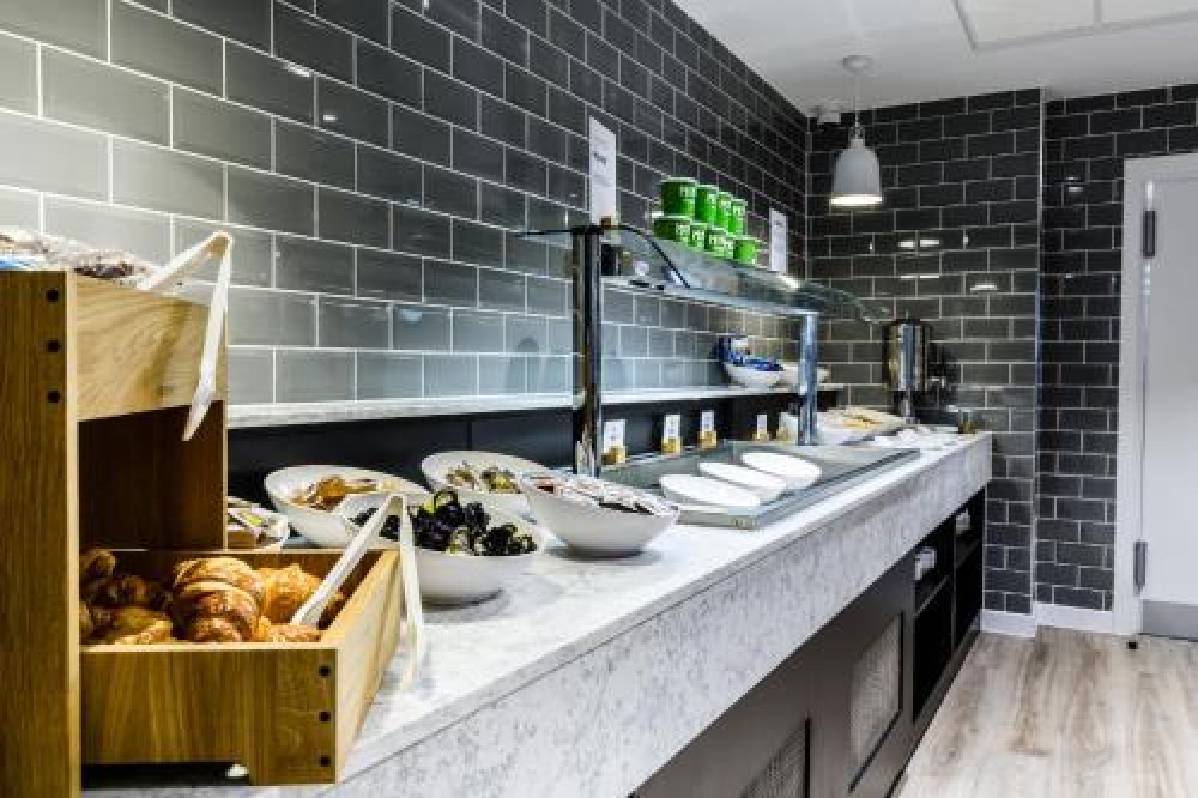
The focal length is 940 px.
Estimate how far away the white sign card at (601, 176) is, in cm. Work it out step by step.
Opposite edges: (596, 118), (598, 223)
True size ≈ 30.5 cm
Size in pixels = √((598 - 596)² + (223 - 118)²) = 105 px
Distance from the camera = focal length · true size / size in pixels = 940 · 30.5 / 105 = 273.0 cm
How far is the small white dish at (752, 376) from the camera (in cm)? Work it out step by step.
Opposite edges: (723, 367), (781, 377)
True size ≈ 22.1 cm
Size in pixels = √((781 - 723)² + (377 - 367)²) = 59 px
Distance from the camera = focal length · true size / size in pixels = 940 · 22.1 / 59 = 352.1 cm
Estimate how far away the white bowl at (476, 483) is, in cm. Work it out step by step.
Opposite edges: (420, 465), (526, 499)
True size ≈ 20.7 cm
Size in pixels = √((526 - 420)² + (499 - 465)²) = 111 px
Distance from the camera = focal length · true size / size in pixels = 940 · 20.7 / 111 = 175.3 cm
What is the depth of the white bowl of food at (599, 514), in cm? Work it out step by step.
Opposite edges: (521, 490), (676, 521)
True size ≈ 23.7 cm
Size in pixels = √((676 - 521)² + (521 - 490)²) = 158 px
Distance from the camera = focal length · true size / size in pixels = 940 · 23.7 / 158 = 141.0 cm
